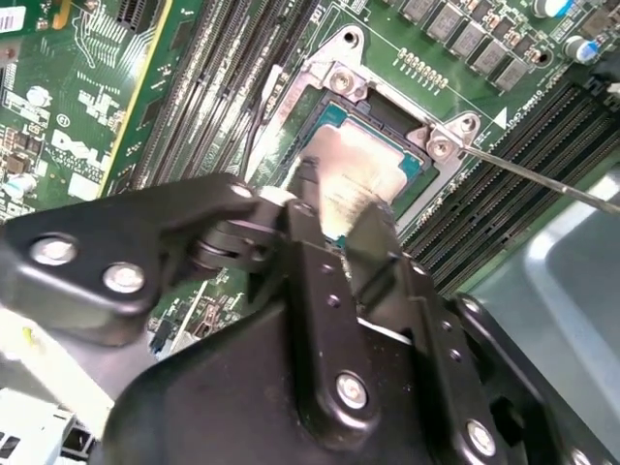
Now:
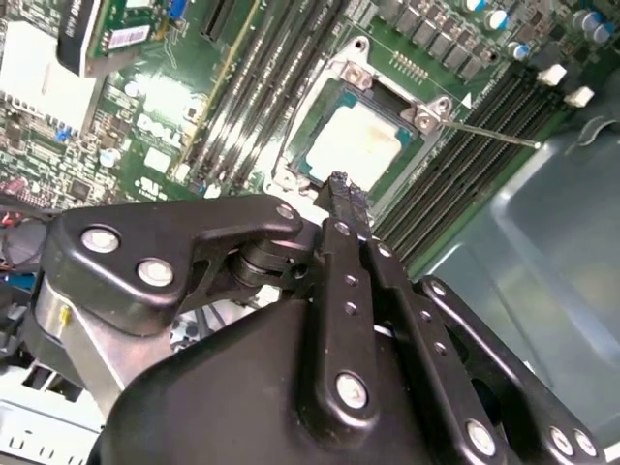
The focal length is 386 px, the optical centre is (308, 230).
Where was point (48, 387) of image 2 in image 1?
out of view
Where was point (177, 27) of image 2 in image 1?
[90, 10]
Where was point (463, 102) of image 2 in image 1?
[496, 120]
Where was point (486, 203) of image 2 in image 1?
[518, 251]
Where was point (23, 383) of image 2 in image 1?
out of view
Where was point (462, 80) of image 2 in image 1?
[497, 91]
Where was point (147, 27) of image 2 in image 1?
[21, 10]
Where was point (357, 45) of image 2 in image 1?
[347, 38]
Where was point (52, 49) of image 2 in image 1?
out of view
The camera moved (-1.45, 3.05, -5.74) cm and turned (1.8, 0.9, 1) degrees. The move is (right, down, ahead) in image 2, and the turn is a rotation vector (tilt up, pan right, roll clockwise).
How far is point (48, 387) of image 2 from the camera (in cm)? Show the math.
Match in image 1: out of view, so can't triangulate
Estimated depth ≈ 23.3 cm
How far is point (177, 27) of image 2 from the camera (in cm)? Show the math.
Match in image 1: (90, 10)
Lens distortion: small
Without the rotation = (90, 10) rotated by (-1.8, -0.9, -1) degrees = (82, 28)
Parallax in x = 82 - 177 = -95 px
Pixels from centre = 82 - 308 = -226 px
Depth = (focal length * move right - pixels from centre * move ahead) / parallax = (386 * (-1.45) - (-226) * (-5.74)) / (-95) = (-559.7 - 1297.24) / (-95) = -1856.94 / (-95) = 19.5 cm
